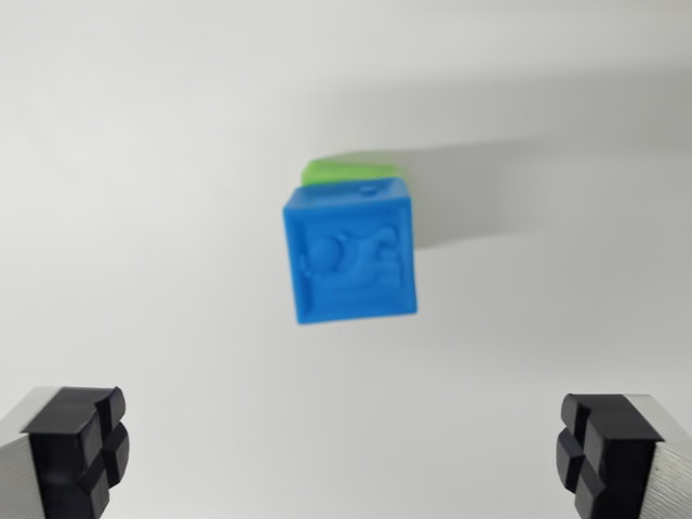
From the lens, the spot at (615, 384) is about 14.3 inches away.
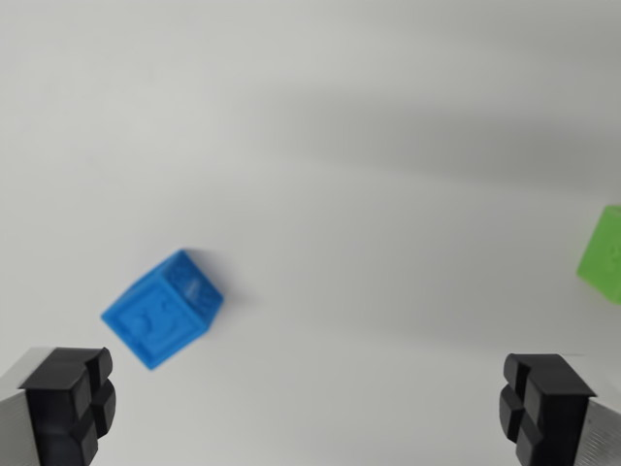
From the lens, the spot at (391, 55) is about 13.3 inches away.
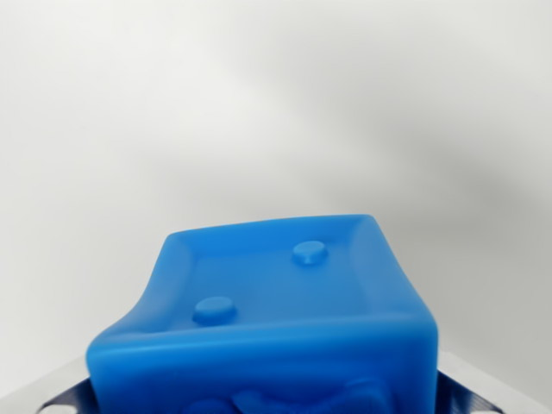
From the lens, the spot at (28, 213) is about 10.4 inches away.
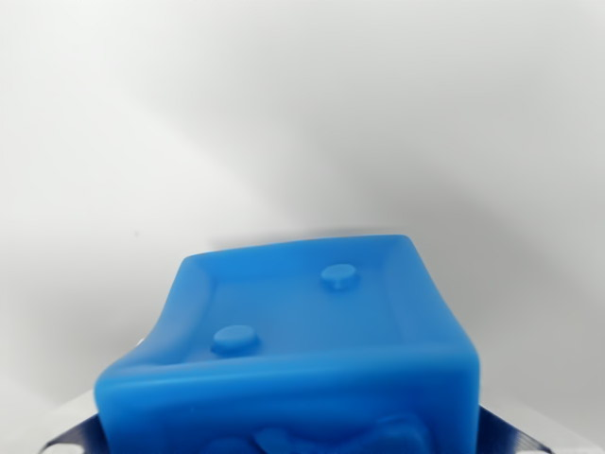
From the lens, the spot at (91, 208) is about 5.0 inches away.
